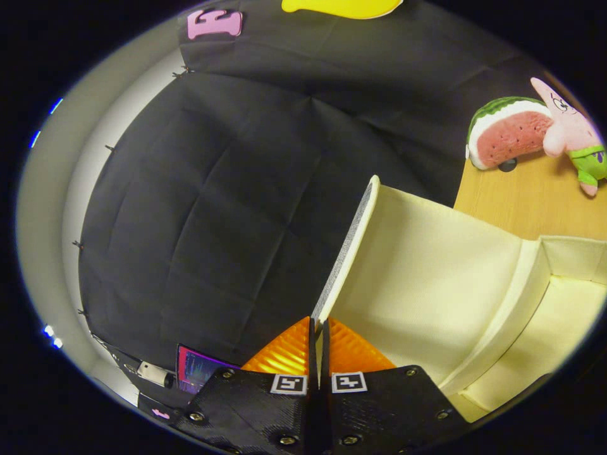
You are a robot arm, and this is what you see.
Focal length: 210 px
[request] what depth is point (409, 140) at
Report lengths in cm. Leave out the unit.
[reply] 69.9
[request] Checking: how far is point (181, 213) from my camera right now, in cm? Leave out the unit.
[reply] 69.9
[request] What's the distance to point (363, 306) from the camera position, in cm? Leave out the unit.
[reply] 16.3
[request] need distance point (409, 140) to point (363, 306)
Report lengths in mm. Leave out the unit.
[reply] 818
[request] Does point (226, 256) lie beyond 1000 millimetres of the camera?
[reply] No
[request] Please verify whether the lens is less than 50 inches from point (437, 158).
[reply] Yes
